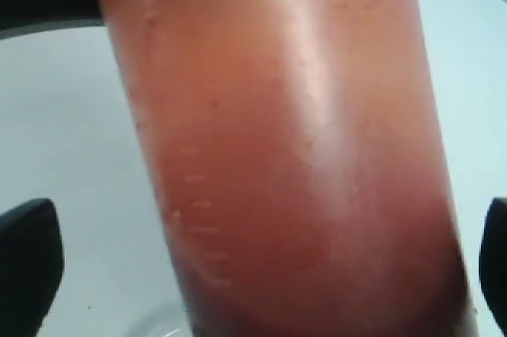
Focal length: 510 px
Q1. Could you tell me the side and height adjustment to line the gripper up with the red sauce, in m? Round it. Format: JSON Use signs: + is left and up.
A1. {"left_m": 0.00, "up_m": 0.06}

